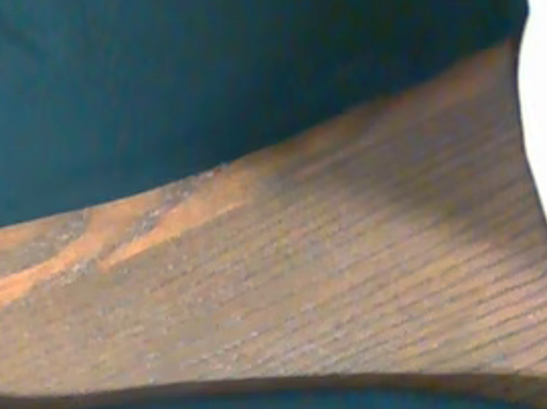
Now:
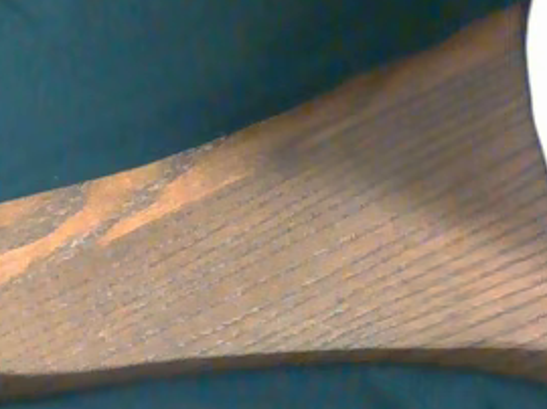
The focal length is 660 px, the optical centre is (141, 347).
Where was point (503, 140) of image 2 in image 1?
[497, 171]
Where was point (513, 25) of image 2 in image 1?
[505, 61]
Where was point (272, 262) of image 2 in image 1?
[271, 288]
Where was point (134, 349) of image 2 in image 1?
[135, 372]
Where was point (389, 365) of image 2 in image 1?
[387, 390]
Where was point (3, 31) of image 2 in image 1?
[8, 60]
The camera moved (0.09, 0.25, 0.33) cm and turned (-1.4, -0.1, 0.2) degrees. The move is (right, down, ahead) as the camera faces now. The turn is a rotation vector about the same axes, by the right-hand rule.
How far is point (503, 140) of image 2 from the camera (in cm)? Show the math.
Match in image 1: (497, 171)
Lens distortion: small
Corrected for the turn = (497, 171) rotated by (1.4, 0.1, -0.2) degrees = (500, 152)
Disparity in y = 152 - 140 = 12 px
Pixels from centre = 152 - 347 = -195 px
Depth = (focal length * move down - pixels from centre * move ahead) / disparity = (660 * 0.25 - (-195) * 0.33) / 12 = (165 - (-64.35)) / 12 = 229.35 / 12 = 19.1 cm
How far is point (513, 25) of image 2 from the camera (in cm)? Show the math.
Match in image 1: (505, 61)
Lens distortion: small
Corrected for the turn = (505, 61) rotated by (1.4, 0.1, -0.2) degrees = (509, 40)
Disparity in y = 40 - 25 = 15 px
Pixels from centre = 40 - 347 = -307 px
Depth = (focal length * move down - pixels from centre * move ahead) / disparity = (660 * 0.25 - (-307) * 0.33) / 15 = (165 - (-101.31)) / 15 = 266.31 / 15 = 17.8 cm
